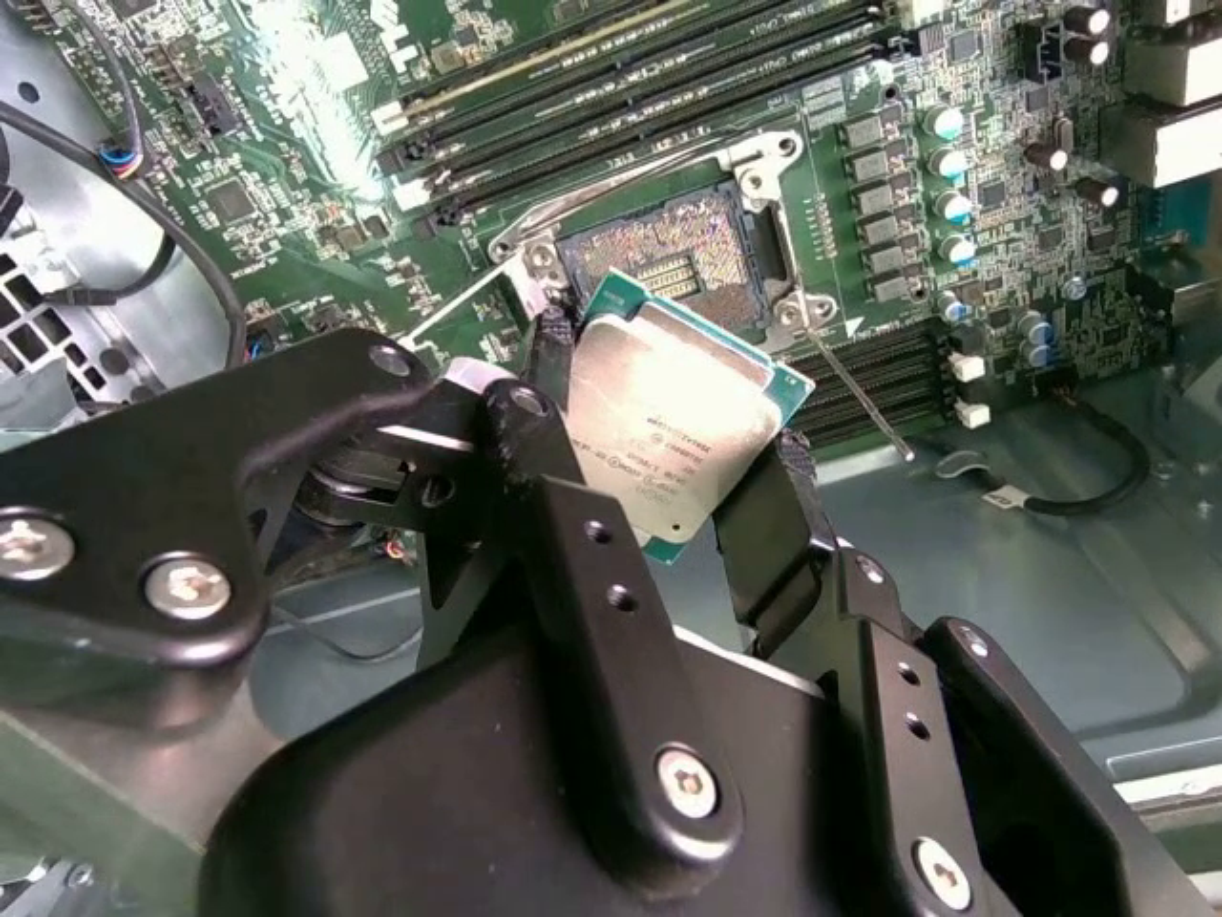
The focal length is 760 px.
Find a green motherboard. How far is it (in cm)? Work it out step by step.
Location: (354, 151)
Edges: (182, 220), (1190, 220)
Span in pixels = 1190 - 182 = 1008 px
Actual span ~ 31.7 cm
Depth = focal length * actual span / span in pixels = 760 * 31.7 / 1008 = 23.9 cm
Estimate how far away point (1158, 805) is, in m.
0.163
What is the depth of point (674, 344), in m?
0.141
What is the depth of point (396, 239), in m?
0.244
